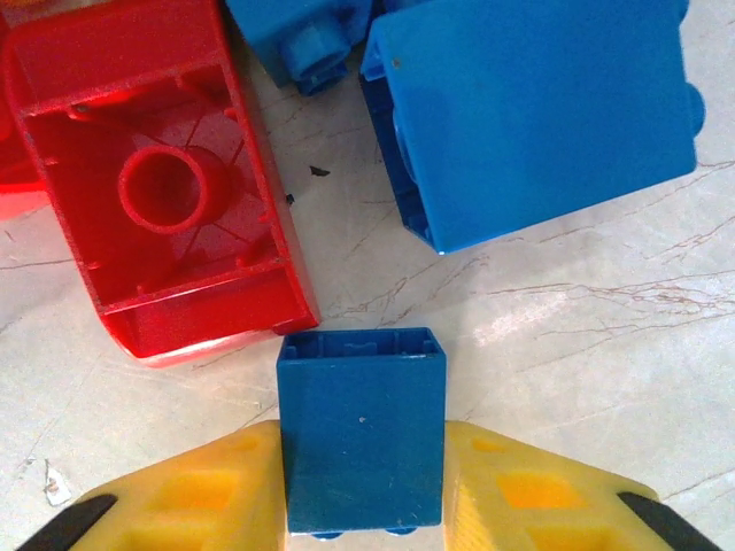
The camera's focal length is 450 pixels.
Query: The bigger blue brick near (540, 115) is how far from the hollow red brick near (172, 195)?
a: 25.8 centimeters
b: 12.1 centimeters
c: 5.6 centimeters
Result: c
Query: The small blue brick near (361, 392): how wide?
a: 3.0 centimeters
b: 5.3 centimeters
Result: a
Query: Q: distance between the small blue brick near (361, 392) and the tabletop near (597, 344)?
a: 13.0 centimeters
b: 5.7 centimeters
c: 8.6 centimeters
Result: b
